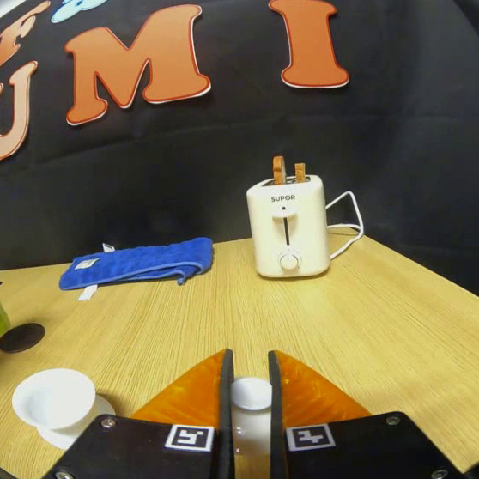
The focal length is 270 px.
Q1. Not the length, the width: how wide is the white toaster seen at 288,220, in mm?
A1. 119mm

